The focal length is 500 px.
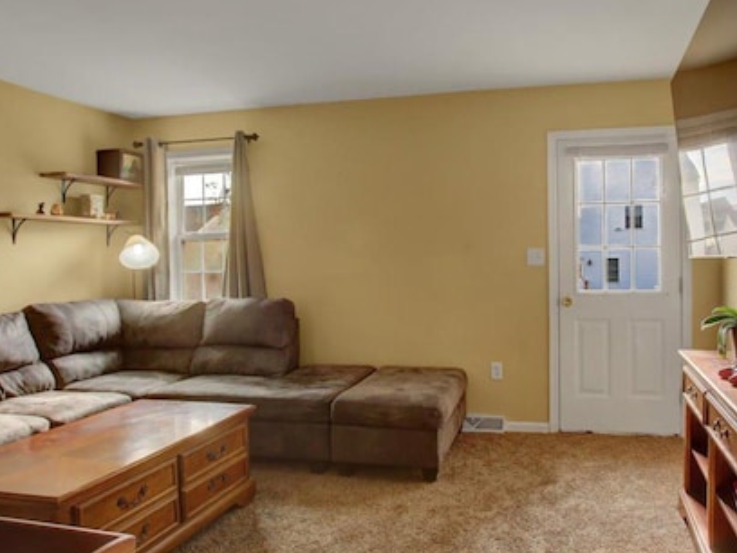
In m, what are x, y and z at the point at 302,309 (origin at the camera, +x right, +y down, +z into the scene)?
(-0.47, 0.25, 3.99)

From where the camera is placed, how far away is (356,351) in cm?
383

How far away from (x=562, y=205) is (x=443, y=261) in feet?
3.04

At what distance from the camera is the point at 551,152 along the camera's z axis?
3276 millimetres

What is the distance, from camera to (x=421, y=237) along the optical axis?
3.63 m

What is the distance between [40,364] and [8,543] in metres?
2.47

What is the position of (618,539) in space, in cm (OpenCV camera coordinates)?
(109, 114, 204)

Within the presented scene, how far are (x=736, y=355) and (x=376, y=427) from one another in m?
1.84

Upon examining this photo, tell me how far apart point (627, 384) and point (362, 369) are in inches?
72.2

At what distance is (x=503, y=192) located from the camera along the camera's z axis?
3409 millimetres

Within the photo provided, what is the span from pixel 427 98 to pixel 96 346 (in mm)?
2895

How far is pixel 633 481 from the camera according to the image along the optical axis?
99.4 inches

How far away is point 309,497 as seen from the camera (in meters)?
2.71

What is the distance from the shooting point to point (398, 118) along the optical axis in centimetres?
366

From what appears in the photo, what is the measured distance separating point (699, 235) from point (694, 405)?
73 cm

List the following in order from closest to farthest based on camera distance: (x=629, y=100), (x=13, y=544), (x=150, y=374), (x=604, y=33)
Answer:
(x=13, y=544)
(x=604, y=33)
(x=629, y=100)
(x=150, y=374)

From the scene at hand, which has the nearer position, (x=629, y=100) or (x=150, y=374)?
(x=629, y=100)

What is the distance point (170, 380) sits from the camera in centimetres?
354

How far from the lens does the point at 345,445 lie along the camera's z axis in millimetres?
2928

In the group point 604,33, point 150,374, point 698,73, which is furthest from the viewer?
point 150,374

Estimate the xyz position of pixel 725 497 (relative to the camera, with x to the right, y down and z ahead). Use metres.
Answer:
(1.32, 0.82, 1.68)

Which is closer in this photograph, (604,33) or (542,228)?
(604,33)

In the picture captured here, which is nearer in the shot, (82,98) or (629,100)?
(629,100)
